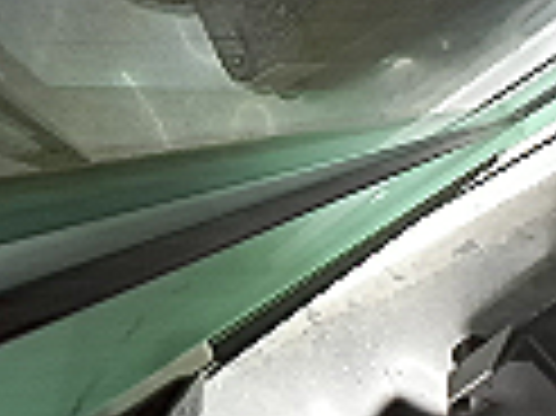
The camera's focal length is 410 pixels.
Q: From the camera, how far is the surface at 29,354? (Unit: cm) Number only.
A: 11.9
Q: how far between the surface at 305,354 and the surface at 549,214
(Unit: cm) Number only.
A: 68.2
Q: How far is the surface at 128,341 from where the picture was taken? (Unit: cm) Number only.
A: 16.3
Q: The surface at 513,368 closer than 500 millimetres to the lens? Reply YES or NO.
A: NO
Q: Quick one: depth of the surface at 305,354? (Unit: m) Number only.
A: 1.120
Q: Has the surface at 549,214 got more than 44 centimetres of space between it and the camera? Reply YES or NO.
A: YES
